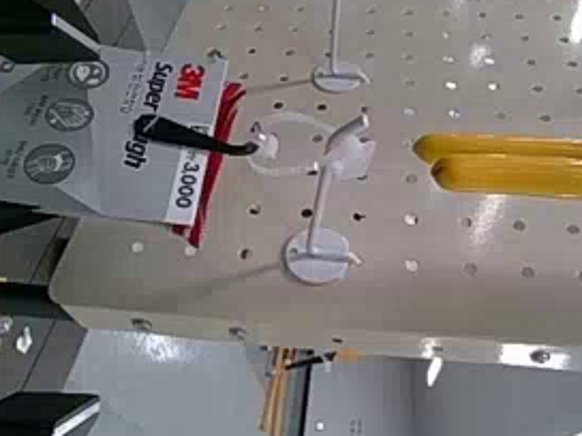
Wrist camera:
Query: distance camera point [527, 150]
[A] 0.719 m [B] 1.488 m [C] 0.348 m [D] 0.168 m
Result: D
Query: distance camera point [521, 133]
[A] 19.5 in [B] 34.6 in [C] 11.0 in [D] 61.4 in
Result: C
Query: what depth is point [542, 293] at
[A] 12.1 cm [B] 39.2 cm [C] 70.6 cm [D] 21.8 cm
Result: D
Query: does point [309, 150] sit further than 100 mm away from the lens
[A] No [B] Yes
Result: B
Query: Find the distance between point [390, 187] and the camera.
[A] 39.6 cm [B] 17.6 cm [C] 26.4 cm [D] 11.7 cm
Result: C
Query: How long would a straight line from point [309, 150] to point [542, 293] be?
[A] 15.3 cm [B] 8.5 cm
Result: A
